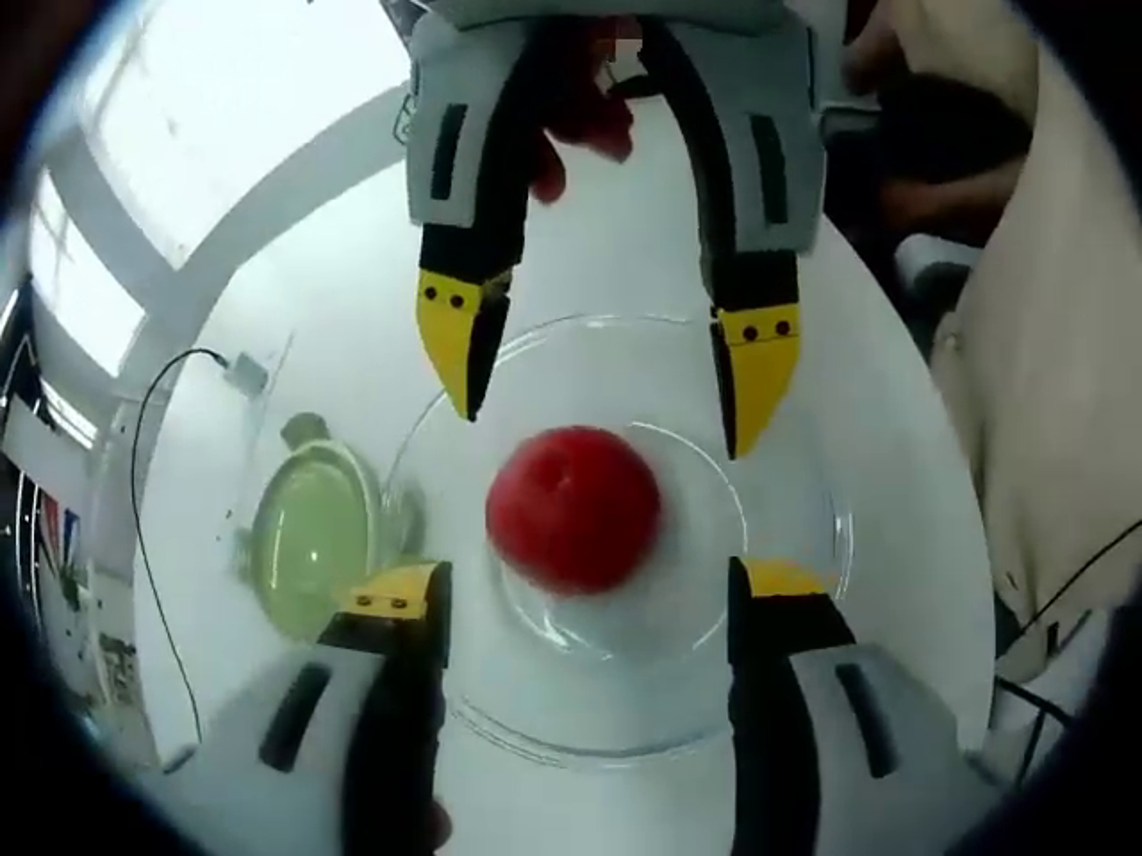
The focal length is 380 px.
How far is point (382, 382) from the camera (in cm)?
26.0
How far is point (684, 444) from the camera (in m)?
0.186
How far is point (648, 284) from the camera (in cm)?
24.3
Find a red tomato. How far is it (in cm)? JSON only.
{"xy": [573, 507], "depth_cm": 12.4}
